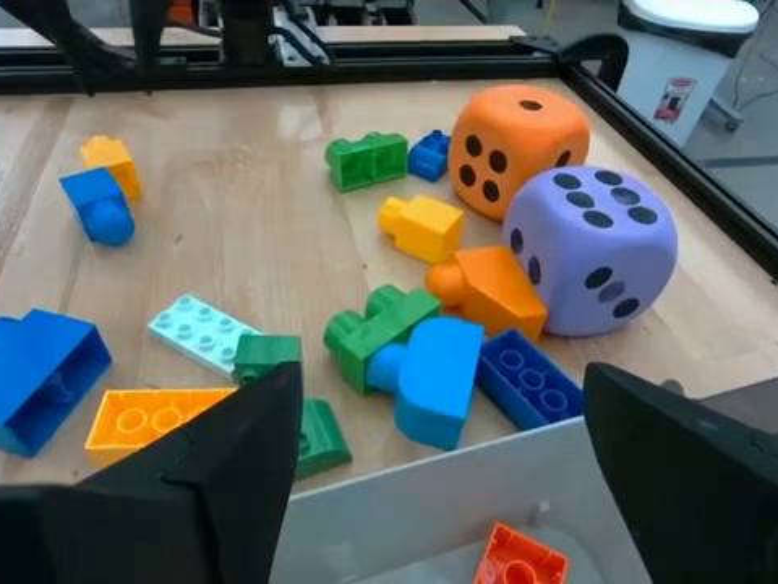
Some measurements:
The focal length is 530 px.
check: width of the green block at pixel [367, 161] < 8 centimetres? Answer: yep
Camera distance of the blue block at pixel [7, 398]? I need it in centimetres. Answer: Depth: 23.7 centimetres.
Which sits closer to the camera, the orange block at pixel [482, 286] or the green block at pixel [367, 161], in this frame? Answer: The orange block is in front.
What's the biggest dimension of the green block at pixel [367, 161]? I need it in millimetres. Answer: It's 67 millimetres long.
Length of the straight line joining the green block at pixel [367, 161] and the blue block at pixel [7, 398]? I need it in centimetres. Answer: Best guess: 28.9 centimetres.
